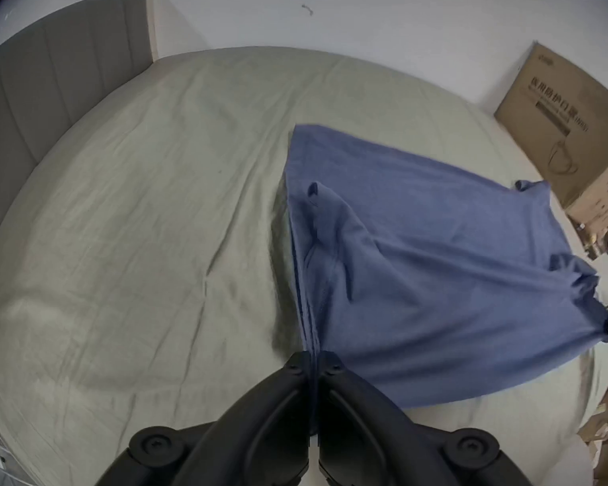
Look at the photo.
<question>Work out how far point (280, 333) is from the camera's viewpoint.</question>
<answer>~15.1 centimetres</answer>
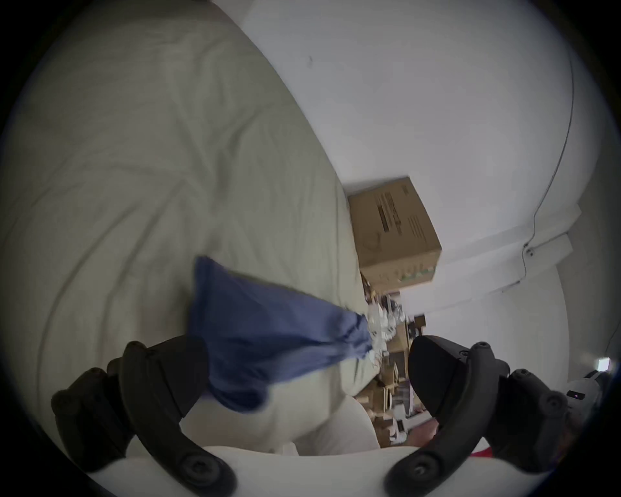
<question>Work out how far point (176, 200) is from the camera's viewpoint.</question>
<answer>~14.9 centimetres</answer>
